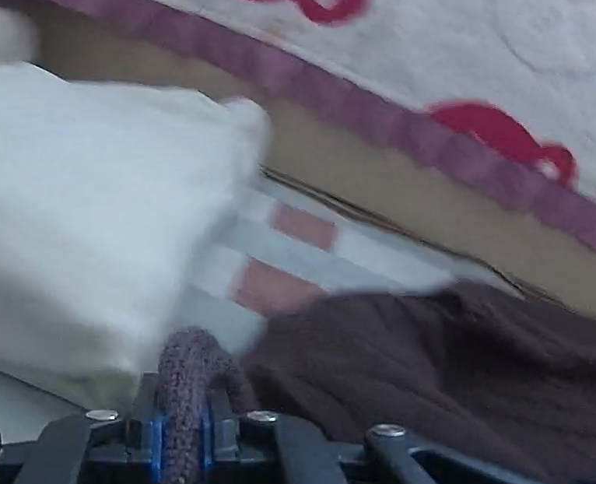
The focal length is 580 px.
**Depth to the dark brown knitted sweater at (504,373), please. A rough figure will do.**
45 centimetres

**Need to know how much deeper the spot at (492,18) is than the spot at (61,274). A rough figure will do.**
26 centimetres

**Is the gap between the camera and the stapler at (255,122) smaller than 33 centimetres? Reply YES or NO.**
Stapler not visible

